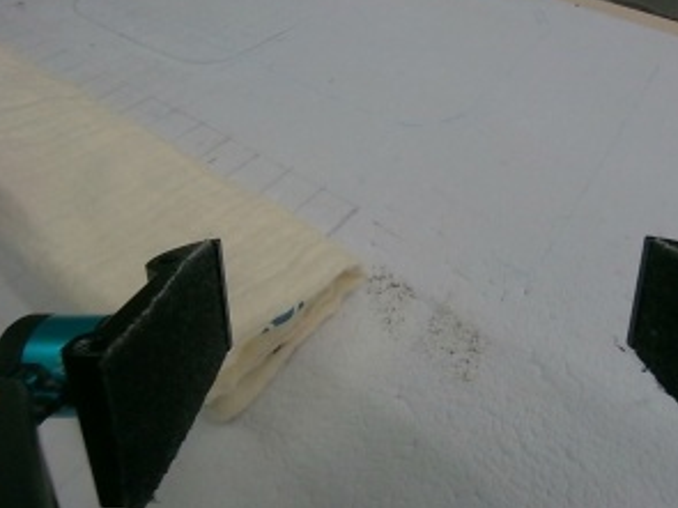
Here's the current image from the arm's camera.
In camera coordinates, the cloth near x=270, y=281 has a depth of 7 inches.
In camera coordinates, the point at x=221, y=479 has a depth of 6 inches.
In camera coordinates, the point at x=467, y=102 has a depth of 10 inches.
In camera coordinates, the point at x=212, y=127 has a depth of 10 inches.
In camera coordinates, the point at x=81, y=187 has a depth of 8 inches.
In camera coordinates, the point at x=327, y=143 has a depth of 10 inches.
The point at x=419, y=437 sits 6 inches from the camera.
